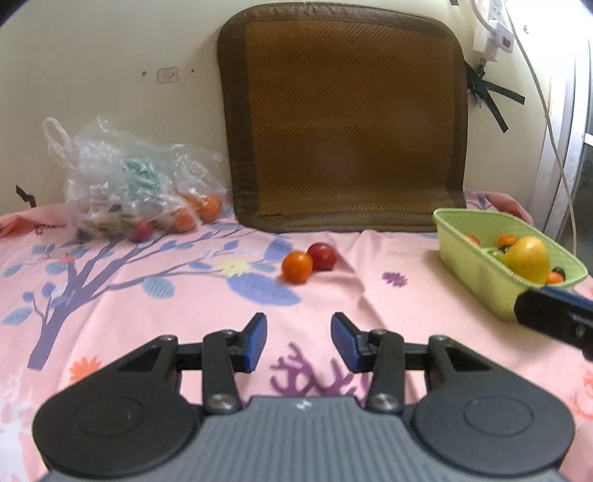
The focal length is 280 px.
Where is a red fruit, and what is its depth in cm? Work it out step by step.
Location: (321, 256)
Endpoints: (317, 242), (329, 270)
Span in the image = sqrt((329 - 317)**2 + (270 - 242)**2) = 30 px
Actual span ~ 2.9 cm
Depth = focal length * actual span / span in the image = 280 * 2.9 / 30 = 27.1 cm
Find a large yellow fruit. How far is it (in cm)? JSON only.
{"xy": [528, 258], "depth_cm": 20.4}
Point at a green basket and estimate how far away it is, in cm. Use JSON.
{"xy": [478, 274], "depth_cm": 22.8}
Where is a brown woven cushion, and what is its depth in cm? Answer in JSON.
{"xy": [345, 122], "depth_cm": 36.5}
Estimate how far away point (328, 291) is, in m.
0.24
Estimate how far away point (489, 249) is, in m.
0.33
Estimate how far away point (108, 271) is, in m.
0.25
